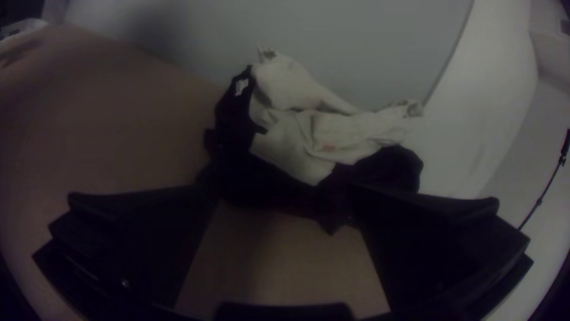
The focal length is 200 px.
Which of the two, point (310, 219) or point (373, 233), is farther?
point (310, 219)

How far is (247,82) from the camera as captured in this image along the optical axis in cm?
30.0

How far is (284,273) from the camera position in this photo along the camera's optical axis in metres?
0.181

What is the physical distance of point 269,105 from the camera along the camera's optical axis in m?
0.224

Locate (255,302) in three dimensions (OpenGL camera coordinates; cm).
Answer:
(-2.8, -15.2, -13.9)

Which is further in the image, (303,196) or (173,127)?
(173,127)

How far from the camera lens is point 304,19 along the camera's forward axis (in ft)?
1.830

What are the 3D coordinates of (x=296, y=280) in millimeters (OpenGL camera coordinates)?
(12, -154, -179)

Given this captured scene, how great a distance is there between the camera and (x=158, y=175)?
0.207 metres

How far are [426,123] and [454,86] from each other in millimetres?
215

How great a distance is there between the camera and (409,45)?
56.7 centimetres

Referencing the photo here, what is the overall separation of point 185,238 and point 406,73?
770 millimetres

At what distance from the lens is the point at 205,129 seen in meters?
0.333

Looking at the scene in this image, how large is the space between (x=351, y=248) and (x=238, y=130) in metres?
0.227

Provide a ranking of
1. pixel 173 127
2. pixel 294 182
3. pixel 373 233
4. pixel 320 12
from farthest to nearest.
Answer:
pixel 320 12
pixel 173 127
pixel 294 182
pixel 373 233

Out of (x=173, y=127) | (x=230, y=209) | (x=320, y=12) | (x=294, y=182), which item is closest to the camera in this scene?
(x=294, y=182)

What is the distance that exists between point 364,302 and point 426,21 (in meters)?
0.819

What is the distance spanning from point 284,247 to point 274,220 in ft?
0.129

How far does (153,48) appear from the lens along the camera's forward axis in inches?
23.04

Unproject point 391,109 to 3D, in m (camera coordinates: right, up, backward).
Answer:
(0.145, 0.037, -0.251)

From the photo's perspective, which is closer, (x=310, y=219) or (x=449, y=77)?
(x=310, y=219)

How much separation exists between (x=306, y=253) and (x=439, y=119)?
80.9 centimetres

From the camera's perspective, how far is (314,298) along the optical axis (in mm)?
165
